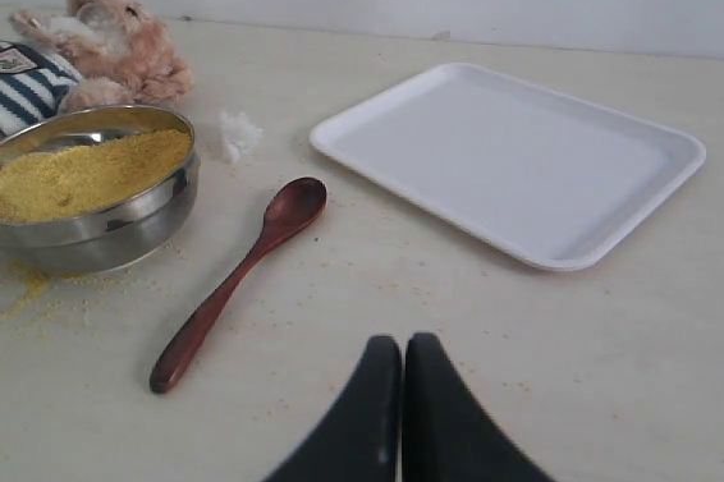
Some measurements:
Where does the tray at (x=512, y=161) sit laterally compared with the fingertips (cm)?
Right: 8.5 cm

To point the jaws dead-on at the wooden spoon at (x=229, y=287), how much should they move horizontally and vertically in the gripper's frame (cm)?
Left: 10.2 cm and down: 10.1 cm

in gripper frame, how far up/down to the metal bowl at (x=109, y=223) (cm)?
Down: 5.9 cm

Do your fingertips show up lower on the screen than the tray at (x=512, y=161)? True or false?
True

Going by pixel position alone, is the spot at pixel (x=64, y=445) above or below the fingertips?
Below

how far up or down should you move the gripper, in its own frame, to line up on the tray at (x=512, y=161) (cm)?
Down: 6.1 cm

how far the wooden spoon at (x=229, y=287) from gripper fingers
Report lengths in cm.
Approximately 27.5 cm

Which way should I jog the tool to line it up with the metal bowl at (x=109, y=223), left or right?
Left

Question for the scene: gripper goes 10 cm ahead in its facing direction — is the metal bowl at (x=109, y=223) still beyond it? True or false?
True

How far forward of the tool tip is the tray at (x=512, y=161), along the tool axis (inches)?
Approximately 14.2 in

